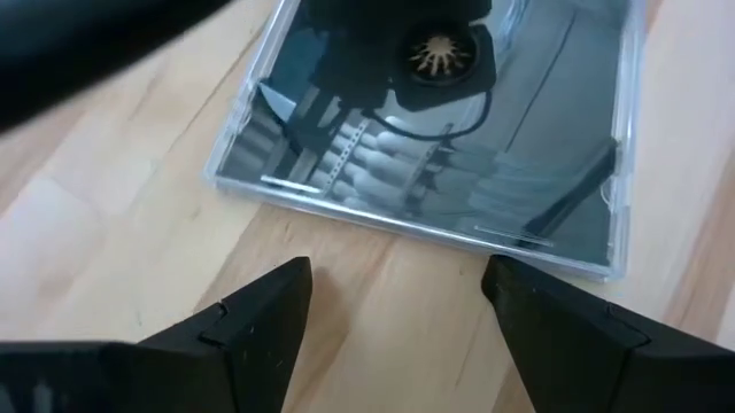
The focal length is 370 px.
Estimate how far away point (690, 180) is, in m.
0.115
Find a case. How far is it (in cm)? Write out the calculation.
Pixel: (432, 119)
Edges: (234, 109), (633, 141)
Size in the image = sqrt((633 - 234)^2 + (141 - 109)^2) = 400 px
Actual size: about 13.0 cm
Distance = focal length * actual size / size in the image = 370 * 13.0 / 400 = 12.0 cm
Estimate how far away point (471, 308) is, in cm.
11.0
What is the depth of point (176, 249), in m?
0.112
